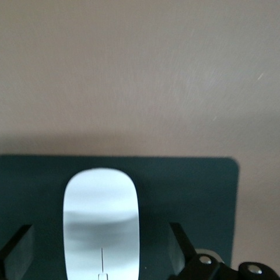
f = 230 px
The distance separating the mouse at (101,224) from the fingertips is 8 mm.
